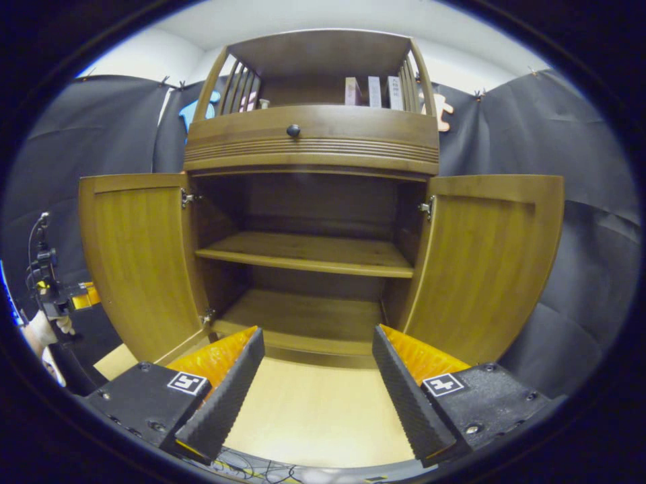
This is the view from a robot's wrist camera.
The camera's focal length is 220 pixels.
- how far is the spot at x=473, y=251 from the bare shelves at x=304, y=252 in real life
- around 35.8 centimetres
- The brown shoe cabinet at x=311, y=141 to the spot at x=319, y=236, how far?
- around 36.0 centimetres
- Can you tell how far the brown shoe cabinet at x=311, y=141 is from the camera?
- around 34.2 centimetres
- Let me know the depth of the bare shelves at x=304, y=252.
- around 49.6 centimetres
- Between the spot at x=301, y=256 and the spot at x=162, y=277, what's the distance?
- around 31.0 centimetres
